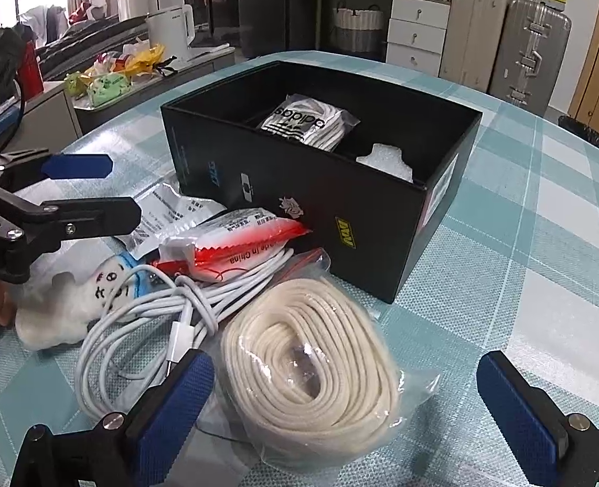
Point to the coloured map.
This photo doesn't show any coloured map.
Give a pixel on an open black box, and its distance along the optical axis in centimetres.
(309, 195), 15.2 cm
How far into the scene is the point at (219, 210), counting from the camera? [centimetres] Tell me briefly.
Maybe 20.0 cm.
Estimate the distance between the camera and the point at (330, 204). [centimetres] Tell me briefly.
Estimated at 14.6 cm.
Locate the red-and-white packet and estimate the distance from the camera (centimetres).
(236, 241), 13.4 cm
